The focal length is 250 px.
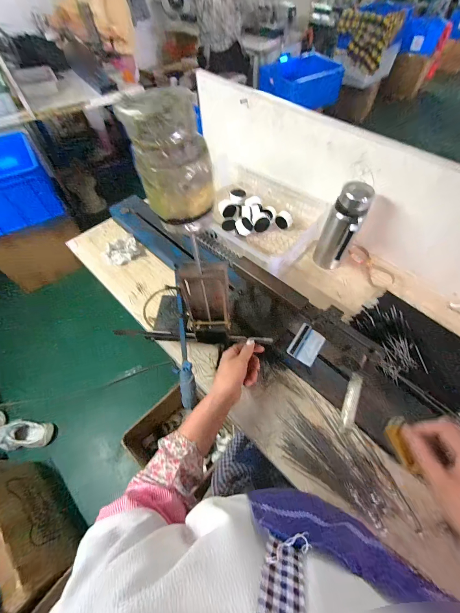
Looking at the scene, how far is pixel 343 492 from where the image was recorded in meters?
0.423

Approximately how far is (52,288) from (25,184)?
55.7 cm

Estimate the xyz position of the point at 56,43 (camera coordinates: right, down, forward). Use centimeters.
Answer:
(-105.0, -158.9, 150.0)

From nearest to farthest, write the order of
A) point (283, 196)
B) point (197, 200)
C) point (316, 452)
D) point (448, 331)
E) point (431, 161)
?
1. point (197, 200)
2. point (316, 452)
3. point (431, 161)
4. point (448, 331)
5. point (283, 196)

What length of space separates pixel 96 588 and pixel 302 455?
1.229 ft

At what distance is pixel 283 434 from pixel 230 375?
0.562ft

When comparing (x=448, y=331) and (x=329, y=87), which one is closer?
(x=448, y=331)

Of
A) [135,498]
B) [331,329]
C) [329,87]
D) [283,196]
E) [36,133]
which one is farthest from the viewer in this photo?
[329,87]

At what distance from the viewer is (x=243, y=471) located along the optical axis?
1.655ft

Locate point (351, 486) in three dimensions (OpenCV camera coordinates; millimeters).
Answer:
(209, 310, 427)

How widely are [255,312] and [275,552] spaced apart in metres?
0.426

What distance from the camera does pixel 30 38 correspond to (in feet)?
4.661

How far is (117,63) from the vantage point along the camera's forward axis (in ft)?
5.042

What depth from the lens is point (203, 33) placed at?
184.7 cm

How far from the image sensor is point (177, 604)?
143 millimetres

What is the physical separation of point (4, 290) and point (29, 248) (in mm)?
258

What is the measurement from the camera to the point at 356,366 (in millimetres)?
388

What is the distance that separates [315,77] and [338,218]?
6.566 ft

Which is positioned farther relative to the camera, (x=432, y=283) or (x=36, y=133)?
(x=36, y=133)

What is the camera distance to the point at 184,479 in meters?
0.363

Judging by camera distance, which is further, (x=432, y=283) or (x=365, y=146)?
(x=432, y=283)

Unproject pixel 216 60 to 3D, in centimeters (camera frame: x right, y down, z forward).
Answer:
(-10.3, -191.0, 191.9)

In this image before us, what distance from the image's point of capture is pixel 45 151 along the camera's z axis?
50.17 inches
